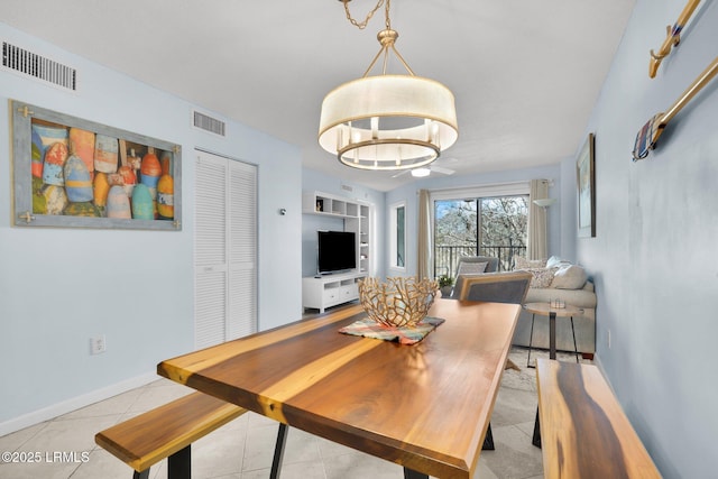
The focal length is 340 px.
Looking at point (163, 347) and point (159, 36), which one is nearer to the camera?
point (159, 36)

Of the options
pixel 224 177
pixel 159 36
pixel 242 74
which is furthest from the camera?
pixel 224 177

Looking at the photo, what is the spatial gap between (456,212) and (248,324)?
472cm

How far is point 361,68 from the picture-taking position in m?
2.50

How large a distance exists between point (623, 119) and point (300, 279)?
139 inches

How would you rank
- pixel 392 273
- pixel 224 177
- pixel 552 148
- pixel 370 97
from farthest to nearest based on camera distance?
pixel 392 273 > pixel 552 148 > pixel 224 177 > pixel 370 97

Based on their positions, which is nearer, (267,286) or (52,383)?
(52,383)

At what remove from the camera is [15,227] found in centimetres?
203

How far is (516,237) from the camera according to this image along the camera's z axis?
6.36 meters

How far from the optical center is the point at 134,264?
262 centimetres

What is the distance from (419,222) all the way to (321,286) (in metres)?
2.74

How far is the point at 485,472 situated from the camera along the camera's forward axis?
1647mm

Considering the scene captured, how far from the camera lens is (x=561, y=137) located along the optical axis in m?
4.14

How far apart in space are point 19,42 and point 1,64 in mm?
187

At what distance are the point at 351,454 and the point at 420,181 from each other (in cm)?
594

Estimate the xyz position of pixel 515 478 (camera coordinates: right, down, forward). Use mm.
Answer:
(738, 1127, 1604)

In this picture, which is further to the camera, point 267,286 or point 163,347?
point 267,286

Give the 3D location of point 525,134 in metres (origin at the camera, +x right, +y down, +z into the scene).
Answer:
(1.96, -1.24, 4.00)

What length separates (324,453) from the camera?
182 cm

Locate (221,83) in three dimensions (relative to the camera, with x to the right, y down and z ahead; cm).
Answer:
(-110, -125, 272)

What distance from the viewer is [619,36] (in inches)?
82.7

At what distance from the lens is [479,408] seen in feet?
2.34

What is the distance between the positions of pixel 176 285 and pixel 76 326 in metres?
0.74
